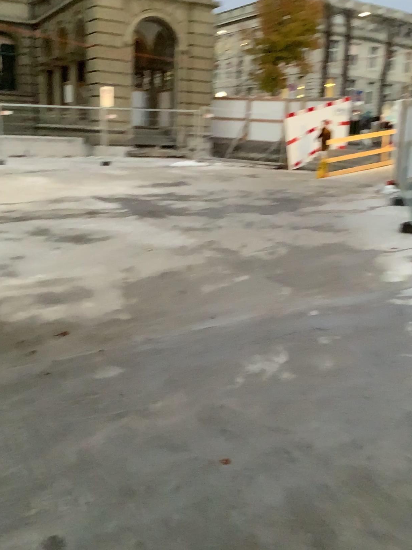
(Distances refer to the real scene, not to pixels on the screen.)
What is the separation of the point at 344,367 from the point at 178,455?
1.41 meters

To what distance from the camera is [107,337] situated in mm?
3900

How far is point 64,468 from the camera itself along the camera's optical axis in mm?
2388

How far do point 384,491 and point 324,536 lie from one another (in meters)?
0.41

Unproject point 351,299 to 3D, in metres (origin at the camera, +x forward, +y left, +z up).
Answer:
(4.77, -1.31, -0.22)

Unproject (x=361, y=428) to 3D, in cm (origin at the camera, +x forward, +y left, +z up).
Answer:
(273, -80, -79)

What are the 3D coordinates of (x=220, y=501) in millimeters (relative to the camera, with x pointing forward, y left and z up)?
(2182, -61, -928)

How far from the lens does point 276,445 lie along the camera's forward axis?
2.57 metres

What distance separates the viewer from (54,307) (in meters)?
4.51

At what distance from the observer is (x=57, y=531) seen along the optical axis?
2.02 meters

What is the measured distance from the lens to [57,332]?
3.98 meters

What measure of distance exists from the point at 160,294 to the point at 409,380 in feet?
7.77

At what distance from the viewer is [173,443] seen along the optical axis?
2.59 m

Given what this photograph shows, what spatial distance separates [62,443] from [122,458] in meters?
0.33

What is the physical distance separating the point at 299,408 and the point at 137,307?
201 centimetres

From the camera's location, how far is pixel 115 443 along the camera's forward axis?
258 cm

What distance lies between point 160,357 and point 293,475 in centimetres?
145

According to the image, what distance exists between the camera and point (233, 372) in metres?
3.36
